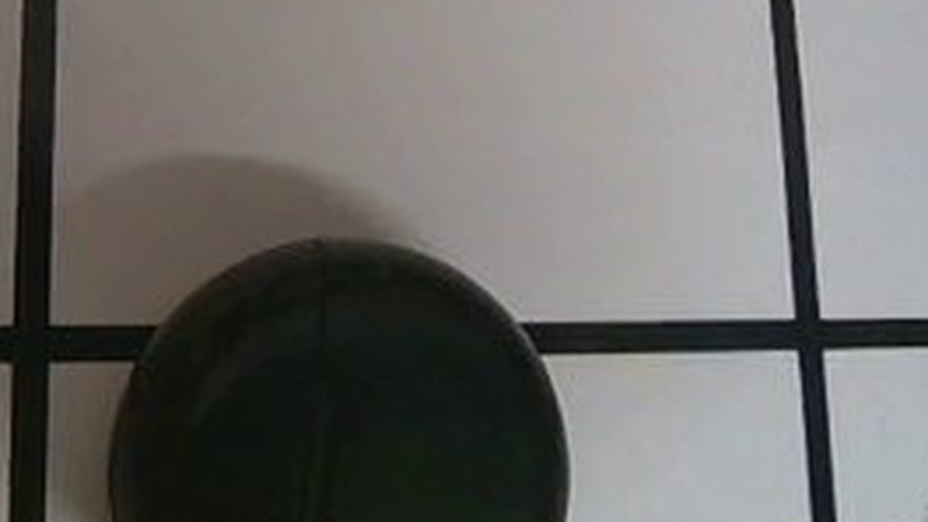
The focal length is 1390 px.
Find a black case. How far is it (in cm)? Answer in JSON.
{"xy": [337, 474], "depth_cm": 14.1}
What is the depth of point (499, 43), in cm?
17.6
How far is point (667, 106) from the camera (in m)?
0.18
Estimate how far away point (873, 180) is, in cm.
19.0
